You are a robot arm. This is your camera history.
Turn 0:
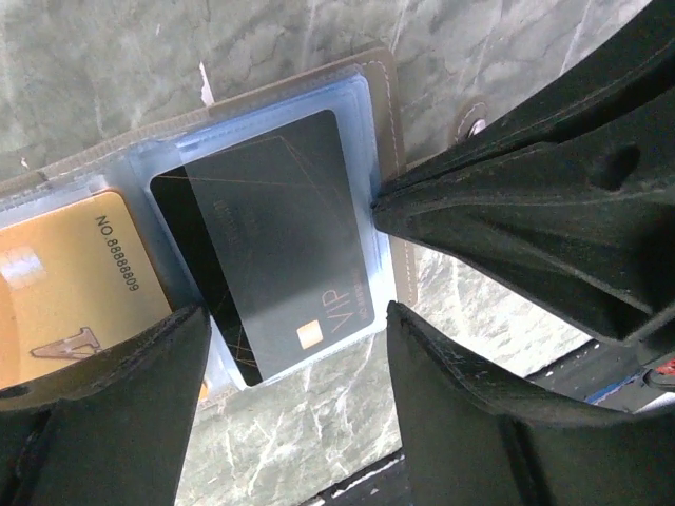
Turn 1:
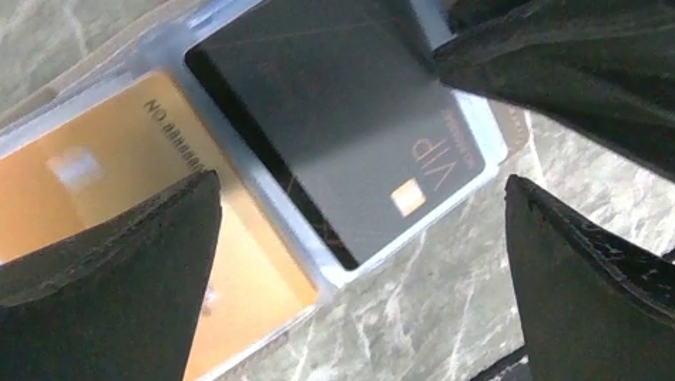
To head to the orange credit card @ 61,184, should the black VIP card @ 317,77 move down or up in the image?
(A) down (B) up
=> A
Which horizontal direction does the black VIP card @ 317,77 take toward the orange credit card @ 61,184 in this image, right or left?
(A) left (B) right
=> A
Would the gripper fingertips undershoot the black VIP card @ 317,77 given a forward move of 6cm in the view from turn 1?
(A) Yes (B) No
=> B
